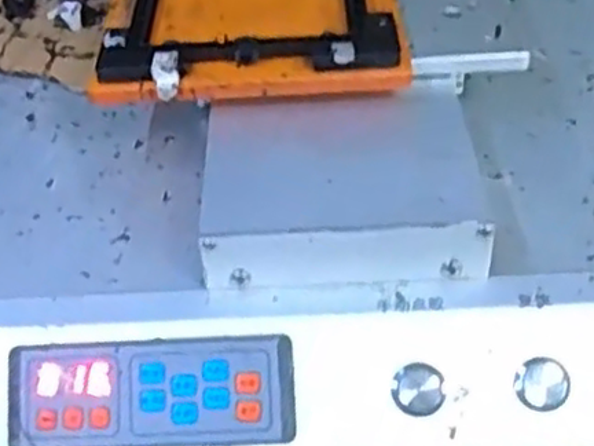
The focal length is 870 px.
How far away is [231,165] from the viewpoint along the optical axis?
0.386 meters

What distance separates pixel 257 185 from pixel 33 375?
12.3cm

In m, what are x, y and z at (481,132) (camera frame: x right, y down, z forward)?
(0.094, -0.046, 0.445)

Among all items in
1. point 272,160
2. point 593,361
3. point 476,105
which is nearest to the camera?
point 593,361

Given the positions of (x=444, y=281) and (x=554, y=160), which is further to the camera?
(x=554, y=160)

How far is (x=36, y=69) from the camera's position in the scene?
507 millimetres

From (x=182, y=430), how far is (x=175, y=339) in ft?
0.121

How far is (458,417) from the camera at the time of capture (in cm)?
35.2

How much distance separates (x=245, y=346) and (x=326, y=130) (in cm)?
11.1

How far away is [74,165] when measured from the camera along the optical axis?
444 mm

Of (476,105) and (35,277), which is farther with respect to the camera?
(476,105)

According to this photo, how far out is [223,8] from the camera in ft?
1.513

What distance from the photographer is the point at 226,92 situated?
408mm

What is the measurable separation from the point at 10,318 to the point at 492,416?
0.671ft

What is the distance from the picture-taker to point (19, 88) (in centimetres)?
50.2

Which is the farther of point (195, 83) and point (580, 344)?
point (195, 83)

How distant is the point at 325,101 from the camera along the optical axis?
1.371ft

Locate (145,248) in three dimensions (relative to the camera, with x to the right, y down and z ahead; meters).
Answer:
(-0.069, 0.012, 0.395)

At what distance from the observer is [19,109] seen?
19.15 inches

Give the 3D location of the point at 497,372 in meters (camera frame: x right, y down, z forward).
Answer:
(0.081, 0.060, 0.354)

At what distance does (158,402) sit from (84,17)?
0.889 feet

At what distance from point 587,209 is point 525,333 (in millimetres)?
78

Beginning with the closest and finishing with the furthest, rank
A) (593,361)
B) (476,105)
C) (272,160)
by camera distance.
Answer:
(593,361) < (272,160) < (476,105)
